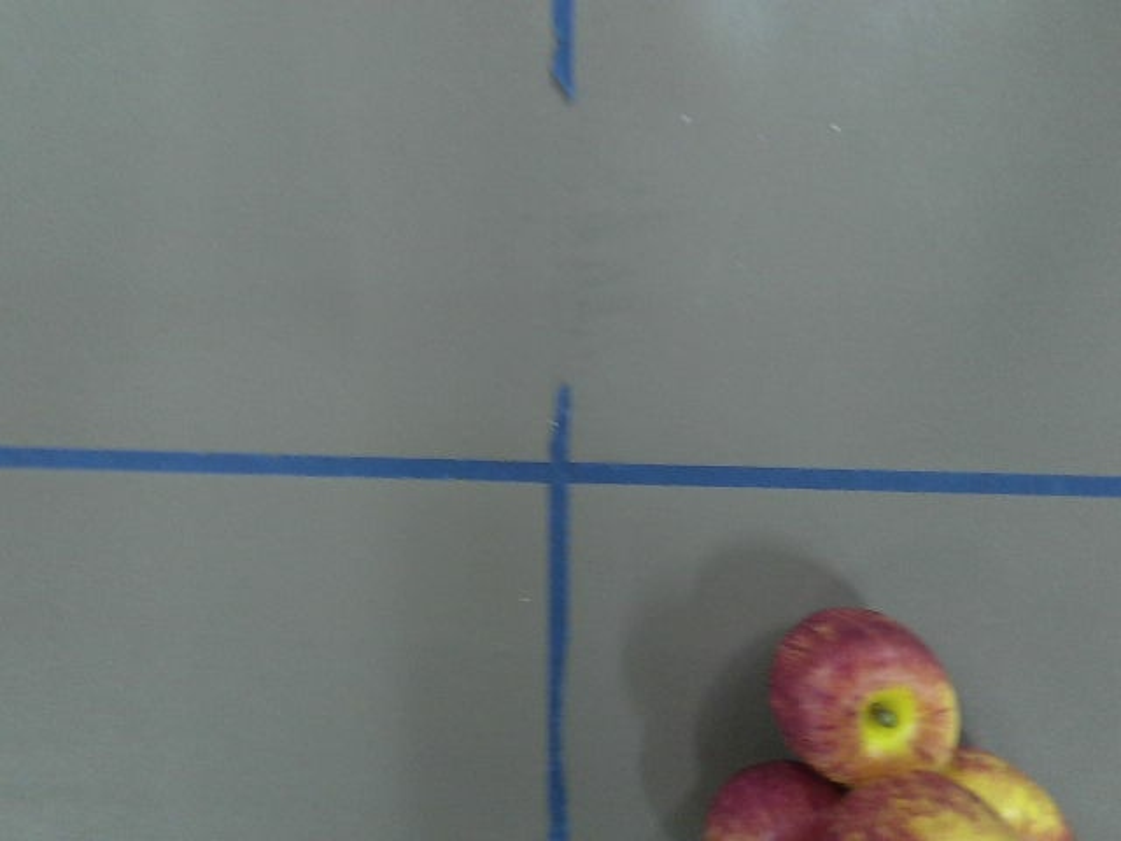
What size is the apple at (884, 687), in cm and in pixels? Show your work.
Actual size ≈ 6.9 cm
Opposite edges: (773, 710), (946, 675)
Size in pixels = sqrt((946 - 773)^2 + (710 - 675)^2) = 177 px
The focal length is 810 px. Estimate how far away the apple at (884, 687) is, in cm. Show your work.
Distance from the camera = focal length * actual size / size in pixels = 810 * 6.9 / 177 = 31.6 cm
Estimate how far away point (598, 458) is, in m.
0.380
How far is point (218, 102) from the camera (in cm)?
38.0
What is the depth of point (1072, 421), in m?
0.380
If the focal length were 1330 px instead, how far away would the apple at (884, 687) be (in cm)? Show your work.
Distance from the camera = focal length * actual size / size in pixels = 1330 * 6.9 / 177 = 51.8 cm
